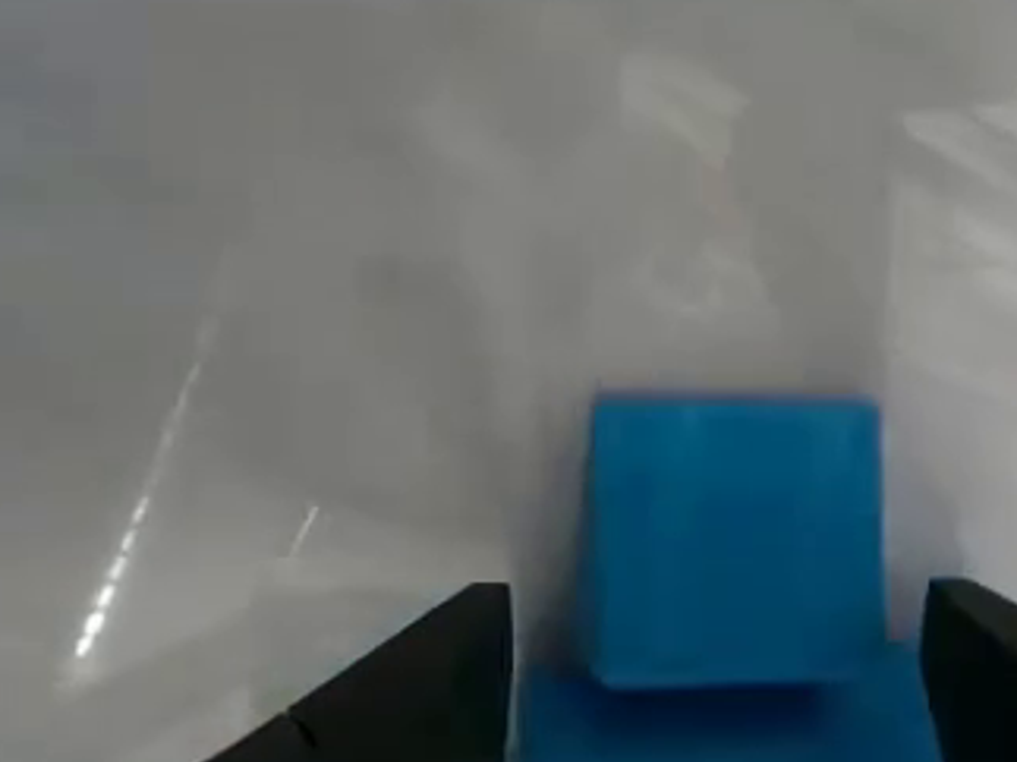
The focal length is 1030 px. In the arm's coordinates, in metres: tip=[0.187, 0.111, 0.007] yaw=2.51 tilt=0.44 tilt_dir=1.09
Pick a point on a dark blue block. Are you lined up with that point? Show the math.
Dark blue block: pixel (732, 536)
Going straight down, the gripper lands at: (741, 641)
Error right in the image ≈ 0.000 m
Error up in the image ≈ 0.007 m
Image right, in the arm's axes = (cos(yaw), sin(yaw)) = (cos(2.51), sin(2.51)) = (-0.807, 0.590)
Image up, in the arm's axes = (-sin(yaw), cos(yaw)) = (-0.590, -0.807)
Move = error right × image right + error up × image up = 0.000 × (-0.807, 0.590) + 0.007 × (-0.590, -0.807) = (-0.004, -0.006) m
Target = tip + move = (0.187, 0.111) + (-0.004, -0.006) = (0.183, 0.105) m
Length of the move = √((-0.004)² + (-0.006)²) = 0.007 m
Lined up (within 0.02 m)? 0.007 < 0.02, so yes
